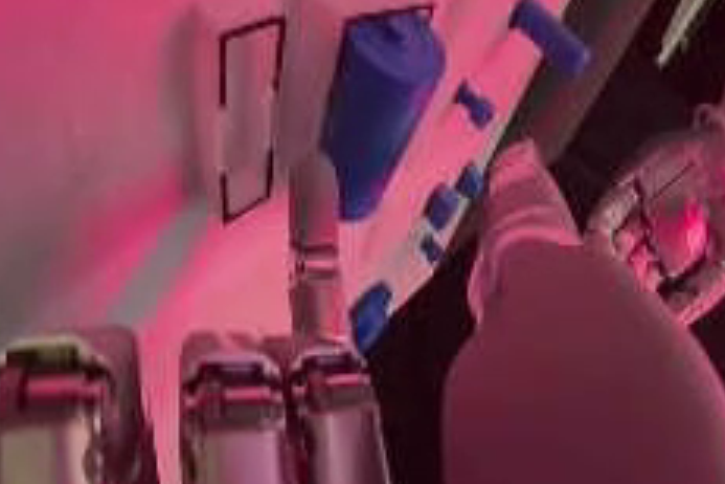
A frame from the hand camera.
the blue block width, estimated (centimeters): 2.7
